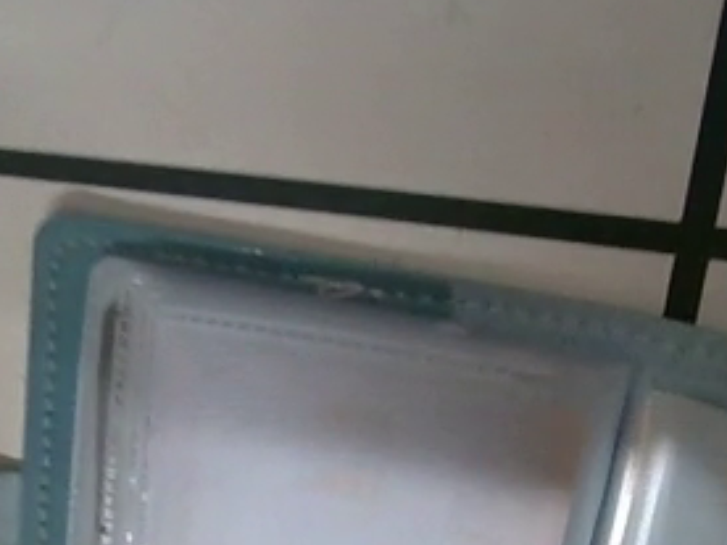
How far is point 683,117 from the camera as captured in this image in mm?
126

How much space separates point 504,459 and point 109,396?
0.185 feet

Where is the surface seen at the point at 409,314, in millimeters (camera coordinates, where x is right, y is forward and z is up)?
(6, 133, -6)

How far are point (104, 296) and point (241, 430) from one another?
0.027 meters

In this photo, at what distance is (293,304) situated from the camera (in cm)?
13.6

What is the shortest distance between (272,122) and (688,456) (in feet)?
0.223

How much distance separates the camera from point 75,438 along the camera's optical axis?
0.147 metres

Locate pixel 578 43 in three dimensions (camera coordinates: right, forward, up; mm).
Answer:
(25, 127, 26)

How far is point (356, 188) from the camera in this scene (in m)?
0.136

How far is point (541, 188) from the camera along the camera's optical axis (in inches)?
5.17

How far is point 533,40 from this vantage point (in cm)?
12.9

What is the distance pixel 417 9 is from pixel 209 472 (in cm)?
6.5

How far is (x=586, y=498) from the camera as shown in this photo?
13.1 cm

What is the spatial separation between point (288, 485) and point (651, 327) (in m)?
0.050

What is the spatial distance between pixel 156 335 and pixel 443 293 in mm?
40

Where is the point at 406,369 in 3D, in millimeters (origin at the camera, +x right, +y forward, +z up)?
(5, 132, -12)

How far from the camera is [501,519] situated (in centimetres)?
13.1

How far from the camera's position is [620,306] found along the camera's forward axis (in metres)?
0.132
